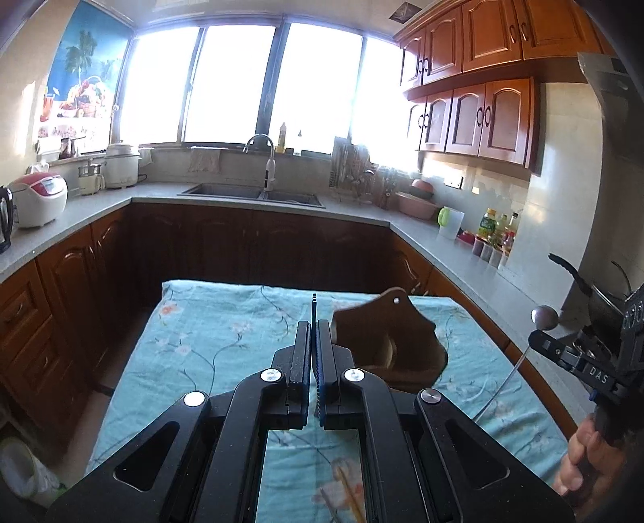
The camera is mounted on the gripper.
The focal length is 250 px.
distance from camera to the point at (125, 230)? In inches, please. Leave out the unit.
41.2
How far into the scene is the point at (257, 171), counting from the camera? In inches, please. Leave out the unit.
62.4
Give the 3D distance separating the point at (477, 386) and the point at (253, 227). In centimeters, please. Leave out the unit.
112.9
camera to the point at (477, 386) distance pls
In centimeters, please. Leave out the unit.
35.7
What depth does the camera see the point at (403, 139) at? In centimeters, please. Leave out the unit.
161.6
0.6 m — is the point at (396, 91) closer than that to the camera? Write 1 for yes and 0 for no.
0
